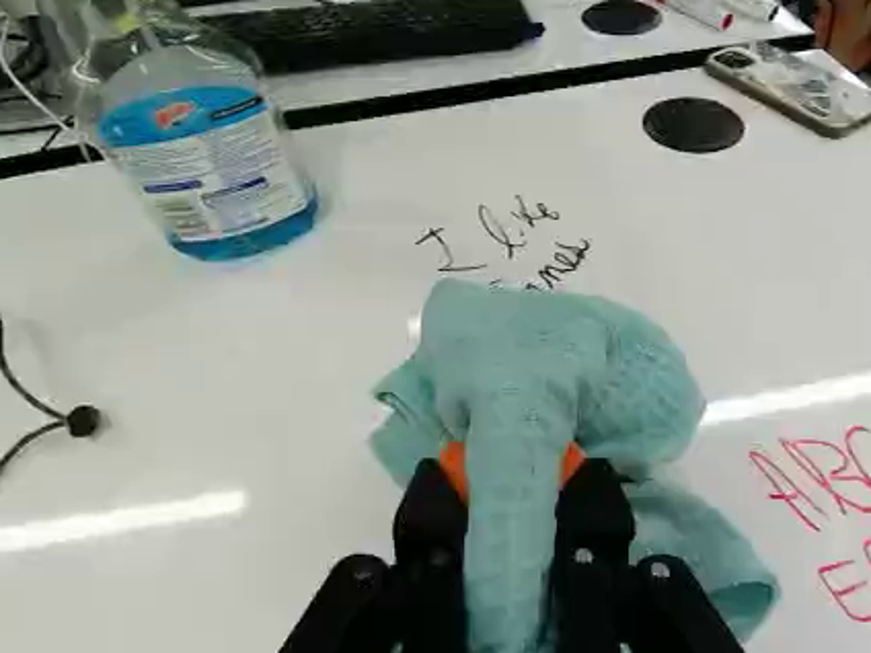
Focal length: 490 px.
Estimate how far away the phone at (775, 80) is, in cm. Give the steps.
Real size ≈ 16.2 cm
Opposite edges: (714, 53), (868, 121)
Apparent size = sqrt((868 - 714)^2 + (121 - 53)^2) = 168 px
Distance = focal length * real size / apparent size = 490 * 16.2 / 168 = 47.2 cm
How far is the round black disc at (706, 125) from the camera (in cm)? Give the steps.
Real size ≈ 8.8 cm
Opposite edges: (644, 125), (742, 125)
Apparent size = 742 - 644 = 98 px
Distance = focal length * real size / apparent size = 490 * 8.8 / 98 = 44.0 cm
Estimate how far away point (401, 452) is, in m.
0.178
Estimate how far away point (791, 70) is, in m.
0.473
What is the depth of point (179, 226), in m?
0.336
